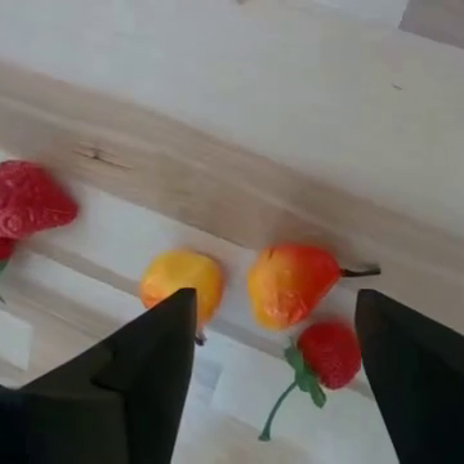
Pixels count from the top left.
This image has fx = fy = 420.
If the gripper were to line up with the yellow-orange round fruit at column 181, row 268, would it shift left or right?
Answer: left
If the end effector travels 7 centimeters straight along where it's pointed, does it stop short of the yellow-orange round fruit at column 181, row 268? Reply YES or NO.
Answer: NO
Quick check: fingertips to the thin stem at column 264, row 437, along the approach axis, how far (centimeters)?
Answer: 6.0 centimeters
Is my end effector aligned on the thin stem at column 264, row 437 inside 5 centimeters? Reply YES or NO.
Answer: NO
